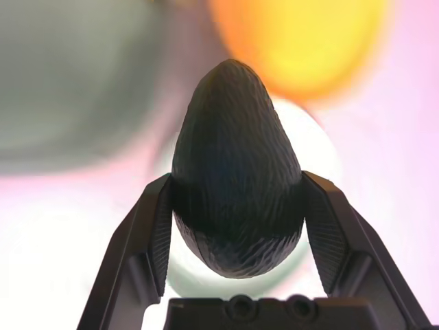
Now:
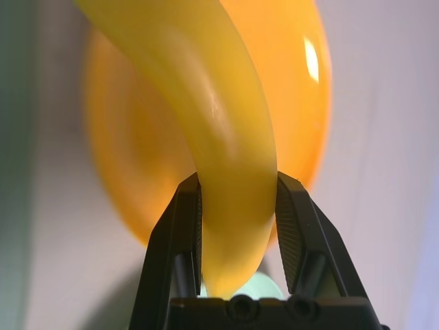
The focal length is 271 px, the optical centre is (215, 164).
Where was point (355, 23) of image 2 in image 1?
out of view
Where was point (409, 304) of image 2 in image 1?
out of view
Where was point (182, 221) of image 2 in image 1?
on the gripper
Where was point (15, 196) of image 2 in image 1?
out of view
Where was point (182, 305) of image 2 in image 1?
on the gripper
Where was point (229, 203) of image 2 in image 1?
out of view
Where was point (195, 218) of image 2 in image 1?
on the gripper
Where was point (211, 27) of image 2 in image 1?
out of view
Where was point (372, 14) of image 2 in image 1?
out of view
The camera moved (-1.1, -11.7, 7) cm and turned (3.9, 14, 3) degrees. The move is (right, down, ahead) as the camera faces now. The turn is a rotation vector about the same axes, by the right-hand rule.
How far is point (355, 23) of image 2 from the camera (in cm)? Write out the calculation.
Same point in image 1: out of view, so can't triangulate
Estimated depth ≈ 25.1 cm
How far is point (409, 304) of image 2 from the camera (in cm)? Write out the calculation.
Same point in image 1: out of view, so can't triangulate
Estimated depth ≈ 47.8 cm
